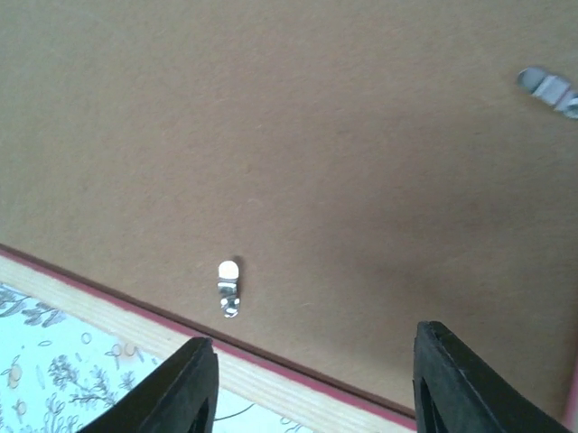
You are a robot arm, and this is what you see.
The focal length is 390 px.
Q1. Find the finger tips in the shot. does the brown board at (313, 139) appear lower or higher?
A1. Higher

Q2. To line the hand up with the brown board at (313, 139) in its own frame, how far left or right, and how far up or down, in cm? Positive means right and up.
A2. 0.5, 3.4

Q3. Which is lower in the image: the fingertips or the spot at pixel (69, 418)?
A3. The spot at pixel (69, 418)

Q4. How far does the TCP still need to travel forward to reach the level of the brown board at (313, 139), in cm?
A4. 8.2

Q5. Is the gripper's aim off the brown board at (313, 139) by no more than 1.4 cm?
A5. No

